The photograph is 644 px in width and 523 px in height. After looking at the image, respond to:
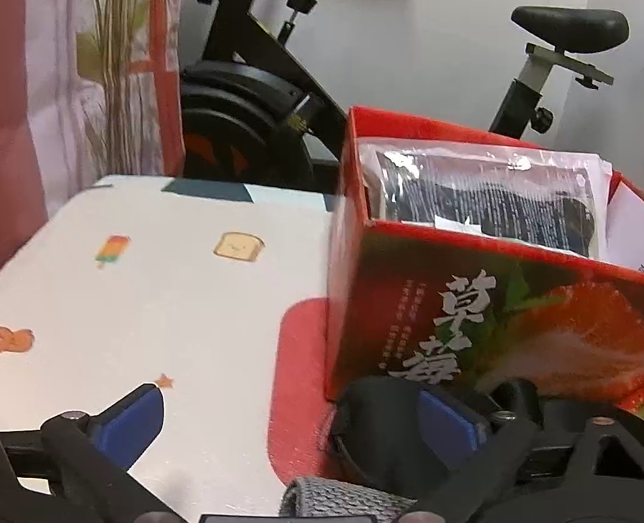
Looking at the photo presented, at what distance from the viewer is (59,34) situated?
342 mm

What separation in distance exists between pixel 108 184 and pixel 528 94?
76.3 centimetres

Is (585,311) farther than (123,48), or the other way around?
(123,48)

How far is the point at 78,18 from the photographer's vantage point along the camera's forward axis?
36.5 cm

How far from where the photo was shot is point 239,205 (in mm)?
473

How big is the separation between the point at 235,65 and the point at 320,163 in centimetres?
26.7

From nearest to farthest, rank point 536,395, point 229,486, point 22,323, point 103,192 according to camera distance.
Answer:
point 229,486 → point 536,395 → point 22,323 → point 103,192

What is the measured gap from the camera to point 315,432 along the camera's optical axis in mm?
251

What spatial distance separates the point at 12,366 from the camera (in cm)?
24.3

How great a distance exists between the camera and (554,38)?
2.279 ft

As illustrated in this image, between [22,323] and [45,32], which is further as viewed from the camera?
[45,32]

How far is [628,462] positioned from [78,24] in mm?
519

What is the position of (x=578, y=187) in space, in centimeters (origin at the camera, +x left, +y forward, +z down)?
(-24.9, 38.0, -7.3)

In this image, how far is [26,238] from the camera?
0.358m

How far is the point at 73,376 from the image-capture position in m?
0.250

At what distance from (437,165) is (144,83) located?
415 mm

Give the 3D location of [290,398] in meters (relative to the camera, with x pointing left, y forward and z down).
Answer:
(0.019, 0.270, 0.085)

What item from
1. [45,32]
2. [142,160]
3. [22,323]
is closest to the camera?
[22,323]

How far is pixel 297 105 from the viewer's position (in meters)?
0.810

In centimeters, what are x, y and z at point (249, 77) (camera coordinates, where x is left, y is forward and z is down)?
(13.0, 78.4, -34.6)

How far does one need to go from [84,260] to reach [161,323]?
0.112 meters

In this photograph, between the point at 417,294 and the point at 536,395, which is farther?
the point at 536,395

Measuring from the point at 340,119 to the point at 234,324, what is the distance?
0.628m
